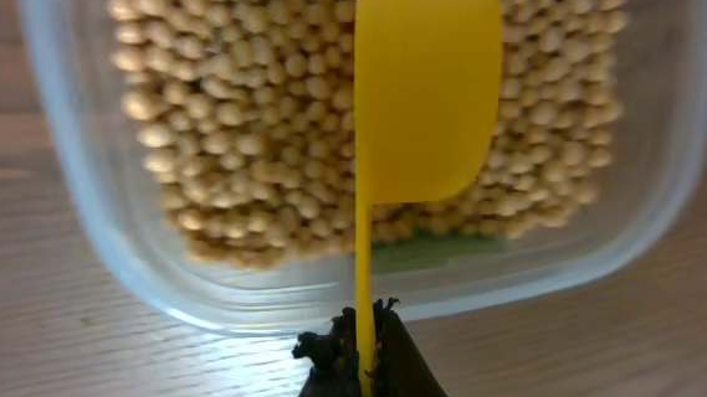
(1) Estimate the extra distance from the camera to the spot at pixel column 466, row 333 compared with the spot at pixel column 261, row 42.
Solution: Approximately 9 centimetres
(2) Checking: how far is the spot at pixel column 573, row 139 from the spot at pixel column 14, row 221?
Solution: Approximately 21 centimetres
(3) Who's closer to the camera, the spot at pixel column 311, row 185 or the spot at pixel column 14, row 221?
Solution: The spot at pixel column 311, row 185
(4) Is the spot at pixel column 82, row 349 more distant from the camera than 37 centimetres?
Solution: No
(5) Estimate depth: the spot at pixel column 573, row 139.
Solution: Approximately 12 centimetres
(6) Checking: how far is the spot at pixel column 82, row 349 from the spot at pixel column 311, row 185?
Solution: Approximately 14 centimetres
